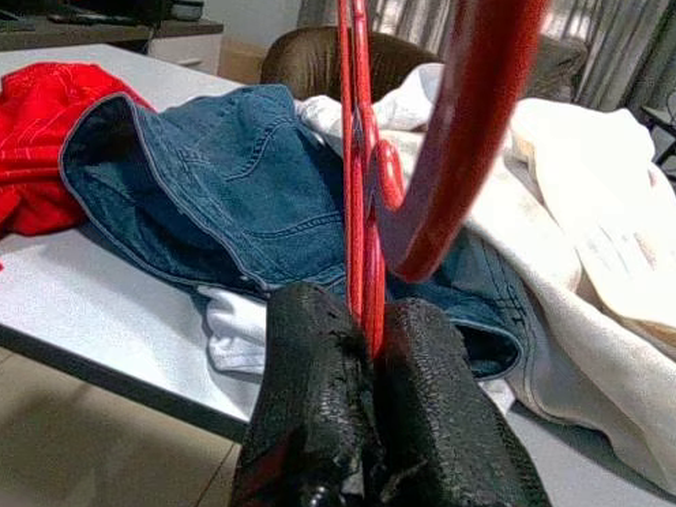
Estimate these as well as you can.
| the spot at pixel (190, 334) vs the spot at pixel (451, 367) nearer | the spot at pixel (451, 367) |
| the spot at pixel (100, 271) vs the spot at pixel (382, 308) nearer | the spot at pixel (382, 308) |
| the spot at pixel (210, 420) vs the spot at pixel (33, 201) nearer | the spot at pixel (210, 420) |
